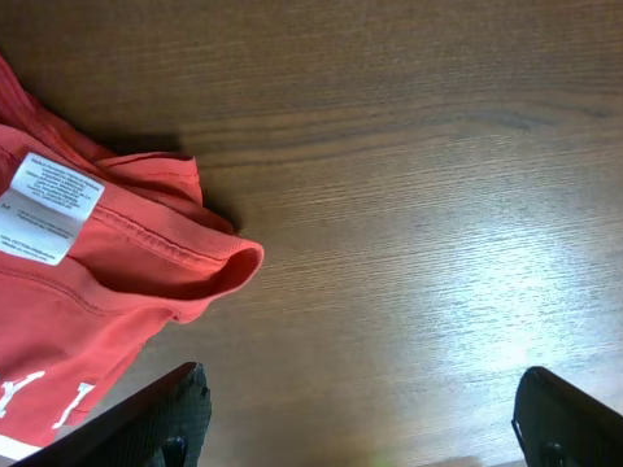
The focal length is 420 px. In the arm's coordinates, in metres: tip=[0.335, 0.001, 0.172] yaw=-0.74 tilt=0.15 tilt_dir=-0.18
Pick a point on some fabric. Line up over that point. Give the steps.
Fabric: pixel (56, 323)
Going straight down, the gripper lands at: (327, 188)
Gap right in the image ≈ -0.157 m
Gap up in the image ≈ -0.066 m
Image right, in the arm's axes = (cos(yaw), sin(yaw)) = (cos(-0.74), sin(-0.74)) = (0.738, -0.674)
Image up, in the arm's axes = (-sin(yaw), cos(yaw)) = (0.674, 0.738)
Move = gap right × image right + gap up × image up = -0.157 × (0.738, -0.674) + (-0.066) × (0.674, 0.738) = (-0.160, 0.057) m
New position = tip + move = (0.335, 0.001) + (-0.160, 0.057) = (0.175, 0.058) m
Distance to move = √((-0.160)² + 0.057²) = 0.170 m
Already lined up (within 0.02 m)? 0.170 ≥ 0.02, so no
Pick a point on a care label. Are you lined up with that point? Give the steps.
Care label: pixel (30, 226)
Going straight down, the gripper lands at: (327, 188)
Gap right in the image ≈ -0.161 m
Gap up in the image ≈ -0.009 m
Image right, in the arm's axes = (cos(yaw), sin(yaw)) = (cos(-0.74), sin(-0.74)) = (0.738, -0.674)
Image up, in the arm's axes = (-sin(yaw), cos(yaw)) = (0.674, 0.738)
Move = gap right × image right + gap up × image up = -0.161 × (0.738, -0.674) + (-0.009) × (0.674, 0.738) = (-0.125, 0.102) m
New position = tip + move = (0.335, 0.001) + (-0.125, 0.102) = (0.210, 0.103) m
Distance to move = √((-0.125)² + 0.102²) = 0.161 m
Lined up (within 0.02 m)? 0.161 ≥ 0.02, so no
